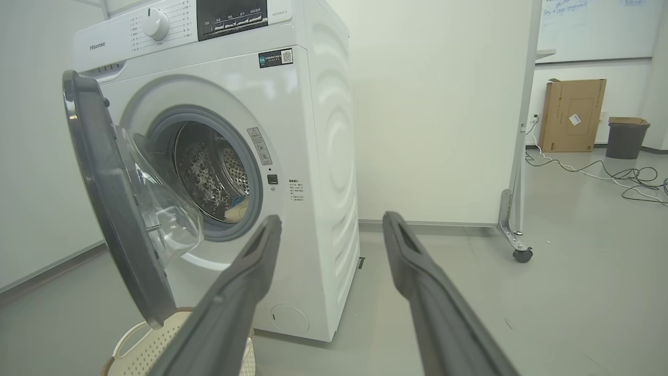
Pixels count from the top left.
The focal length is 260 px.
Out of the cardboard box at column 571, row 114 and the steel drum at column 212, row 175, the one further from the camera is the cardboard box.
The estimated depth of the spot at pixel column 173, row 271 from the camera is 725 millimeters.
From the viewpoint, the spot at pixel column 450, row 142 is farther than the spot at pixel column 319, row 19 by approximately 536 millimeters.
